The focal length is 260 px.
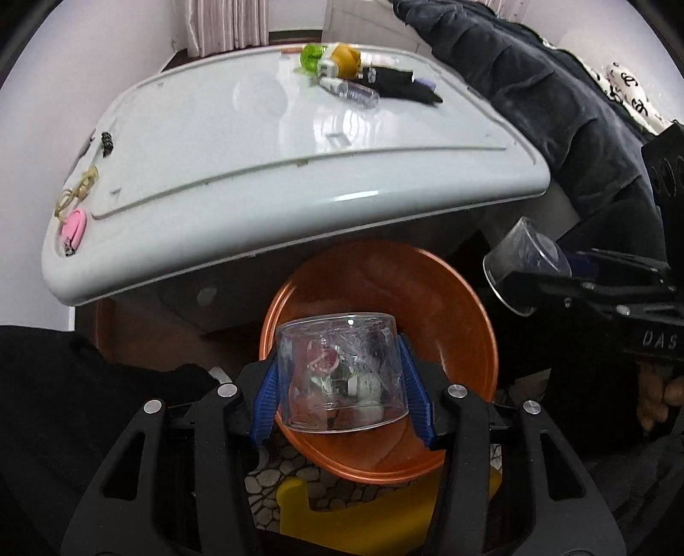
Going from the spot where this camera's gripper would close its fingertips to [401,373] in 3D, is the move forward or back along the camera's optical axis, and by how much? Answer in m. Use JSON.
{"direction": "back", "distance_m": 0.031}

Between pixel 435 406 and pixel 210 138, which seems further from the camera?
pixel 210 138

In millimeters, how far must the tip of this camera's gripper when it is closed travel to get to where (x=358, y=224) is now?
99

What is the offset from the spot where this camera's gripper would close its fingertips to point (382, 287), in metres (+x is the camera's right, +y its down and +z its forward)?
(0.047, -0.024, 0.182)

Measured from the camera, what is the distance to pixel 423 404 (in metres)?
0.075

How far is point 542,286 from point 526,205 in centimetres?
39.4

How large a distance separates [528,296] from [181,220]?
22.6 centimetres

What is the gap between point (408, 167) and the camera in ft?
0.719

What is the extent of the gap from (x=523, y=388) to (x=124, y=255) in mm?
745

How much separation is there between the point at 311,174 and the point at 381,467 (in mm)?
263

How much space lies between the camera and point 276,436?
0.391 m

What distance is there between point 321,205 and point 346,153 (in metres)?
0.071

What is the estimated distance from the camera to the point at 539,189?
259 millimetres

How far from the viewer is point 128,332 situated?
1.451 ft

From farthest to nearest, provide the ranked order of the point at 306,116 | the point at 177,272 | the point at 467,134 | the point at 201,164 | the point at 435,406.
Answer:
the point at 467,134 → the point at 306,116 → the point at 201,164 → the point at 177,272 → the point at 435,406

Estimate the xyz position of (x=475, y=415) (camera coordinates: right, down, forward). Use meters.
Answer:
(0.039, 0.040, 0.062)

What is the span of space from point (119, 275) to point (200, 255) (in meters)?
0.070

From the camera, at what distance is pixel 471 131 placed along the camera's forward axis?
11.09 inches

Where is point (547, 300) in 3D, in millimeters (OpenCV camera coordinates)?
(100, 11, 99)

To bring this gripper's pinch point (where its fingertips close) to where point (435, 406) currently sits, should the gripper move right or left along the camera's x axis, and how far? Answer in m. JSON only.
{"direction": "right", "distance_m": 0.029}

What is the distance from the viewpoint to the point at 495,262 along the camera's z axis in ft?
0.428

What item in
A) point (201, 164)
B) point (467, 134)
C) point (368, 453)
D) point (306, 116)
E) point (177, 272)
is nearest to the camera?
point (177, 272)

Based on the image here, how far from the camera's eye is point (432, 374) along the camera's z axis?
8.7 centimetres

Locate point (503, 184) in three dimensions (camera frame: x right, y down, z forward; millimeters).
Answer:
(175, -101, 234)

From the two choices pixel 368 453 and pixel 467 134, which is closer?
pixel 368 453

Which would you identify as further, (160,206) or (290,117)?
(290,117)

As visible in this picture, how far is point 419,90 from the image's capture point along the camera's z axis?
28.8 centimetres
